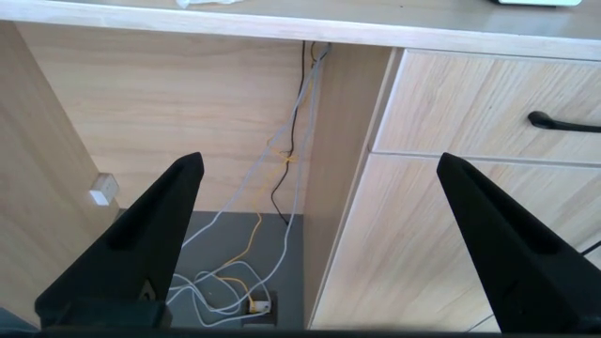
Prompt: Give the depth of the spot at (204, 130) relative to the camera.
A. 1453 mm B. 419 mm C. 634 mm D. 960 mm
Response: D. 960 mm

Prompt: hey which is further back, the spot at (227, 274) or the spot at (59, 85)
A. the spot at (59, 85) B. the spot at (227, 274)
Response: B. the spot at (227, 274)

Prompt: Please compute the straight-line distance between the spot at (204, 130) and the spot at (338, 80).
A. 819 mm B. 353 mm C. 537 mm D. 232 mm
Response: C. 537 mm

